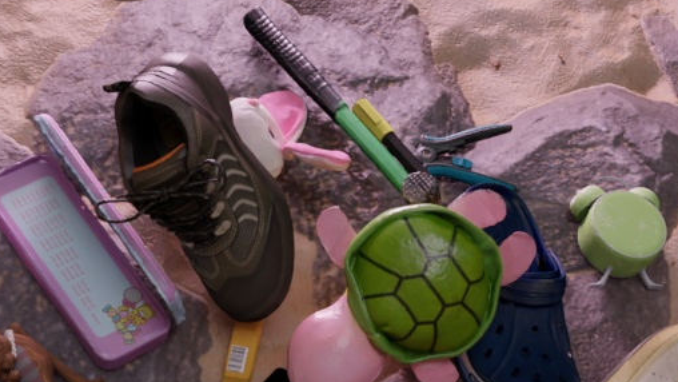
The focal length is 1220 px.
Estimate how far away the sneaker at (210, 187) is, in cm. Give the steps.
Opposite edges: (137, 73), (271, 314)
True size across the view ≈ 22.4 cm
Size in the image = √((271 - 137)² + (314 - 73)²) = 276 px
Distance = focal length × true size / size in the image = 1220 × 22.4 / 276 = 99.0 cm
